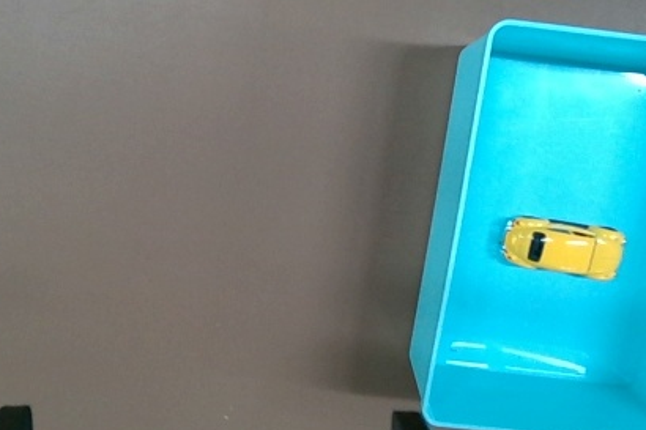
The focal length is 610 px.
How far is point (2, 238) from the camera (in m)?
0.579
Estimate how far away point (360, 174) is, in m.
0.560
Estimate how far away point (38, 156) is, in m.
0.566
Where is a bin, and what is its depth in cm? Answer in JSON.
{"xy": [601, 33], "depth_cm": 43.6}
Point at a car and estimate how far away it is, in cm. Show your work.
Pixel: (560, 248)
Edges: (505, 237), (622, 257)
Size in pixels = √((622 - 505)² + (257 - 237)²) = 119 px
Actual size ≈ 10.4 cm
Distance = focal length · actual size / size in pixels = 610 · 10.4 / 119 = 53.3 cm
